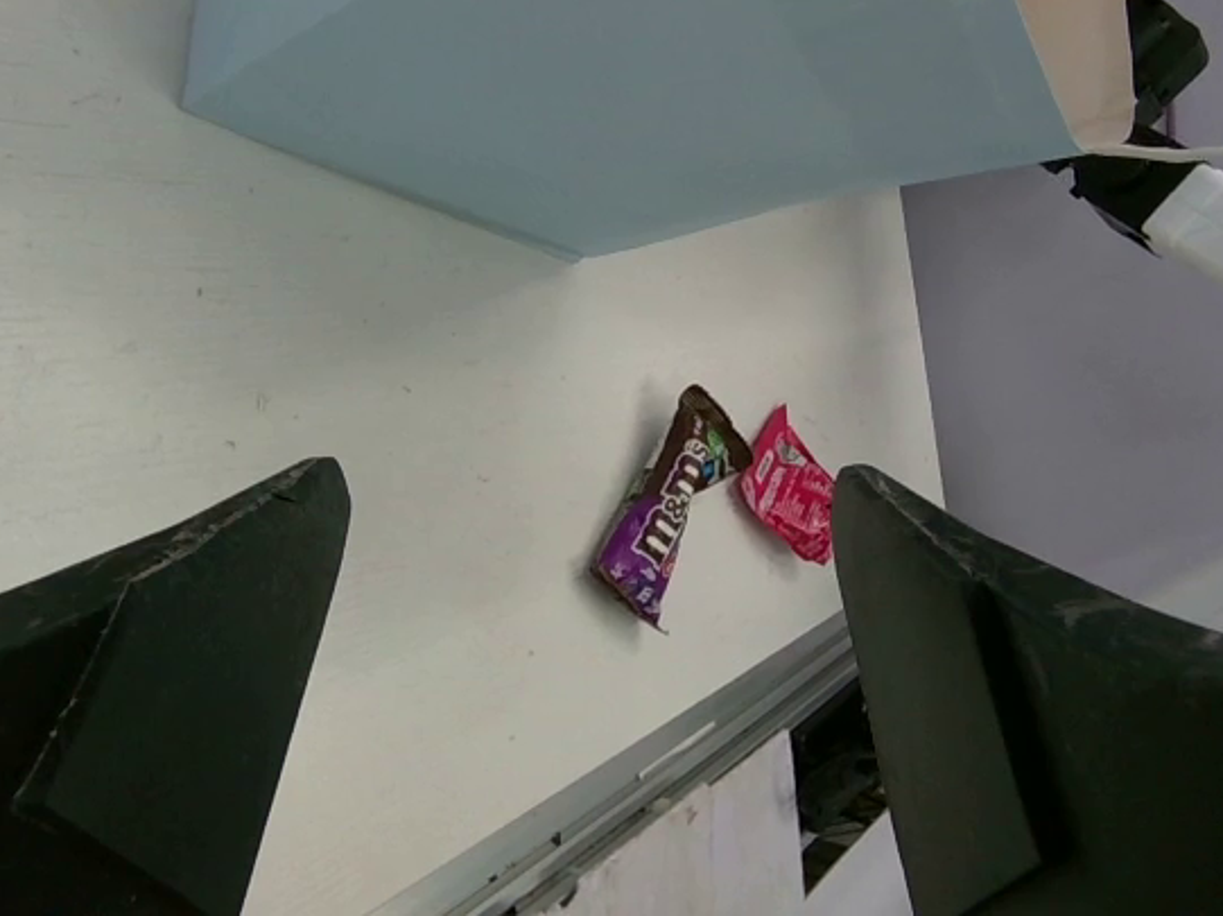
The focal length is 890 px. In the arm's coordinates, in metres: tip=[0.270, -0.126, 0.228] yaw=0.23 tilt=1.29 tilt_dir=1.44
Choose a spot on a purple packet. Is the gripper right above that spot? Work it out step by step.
Purple packet: pixel (701, 451)
Going straight down, the gripper lands at: (90, 531)
Offset right in the image ≈ 0.285 m
Offset up in the image ≈ 0.056 m
Image right, in the arm's axes = (cos(yaw), sin(yaw)) = (cos(0.23), sin(0.23)) = (0.974, 0.228)
Image up, in the arm's axes = (-sin(yaw), cos(yaw)) = (-0.228, 0.974)
Move = offset right · image right + offset up · image up = 0.285 · (0.974, 0.228) + 0.056 · (-0.228, 0.974) = (0.265, 0.120) m
Target = tip + move = (0.270, -0.126) + (0.265, 0.120) = (0.535, -0.006) m
Length of the move = √(0.265² + 0.120²) = 0.291 m
Lined up (within 0.02 m)? 0.291 ≥ 0.02, so no
